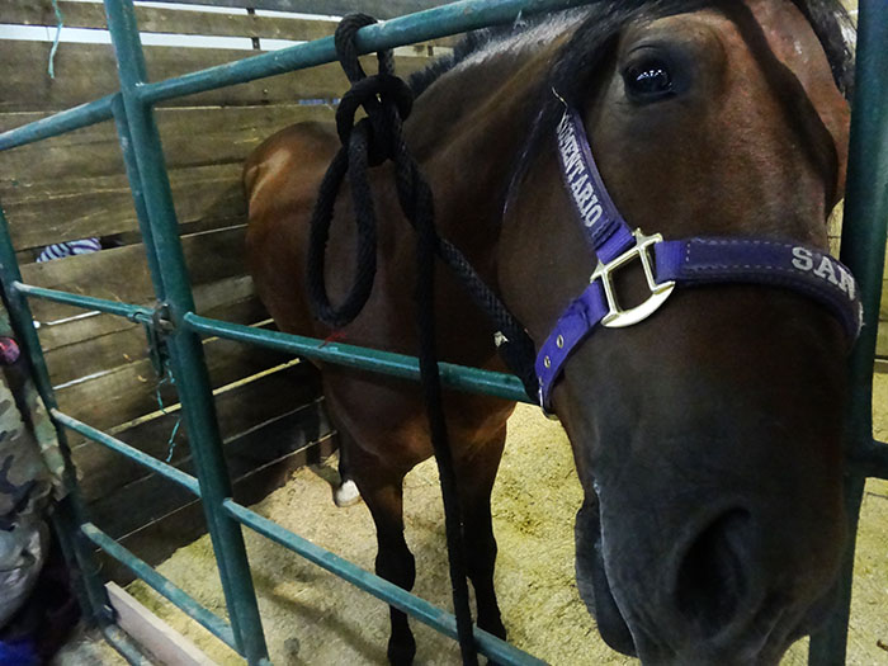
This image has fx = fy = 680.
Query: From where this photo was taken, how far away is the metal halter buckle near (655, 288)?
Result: 52.5 cm.
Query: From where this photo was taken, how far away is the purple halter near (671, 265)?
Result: 51.7 cm.
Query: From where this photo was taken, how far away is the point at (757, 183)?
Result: 51.3 cm.
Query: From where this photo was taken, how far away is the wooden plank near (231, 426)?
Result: 196.7 cm.
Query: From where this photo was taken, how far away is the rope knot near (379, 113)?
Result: 75.3 cm.
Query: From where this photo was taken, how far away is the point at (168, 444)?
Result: 180.4 cm.
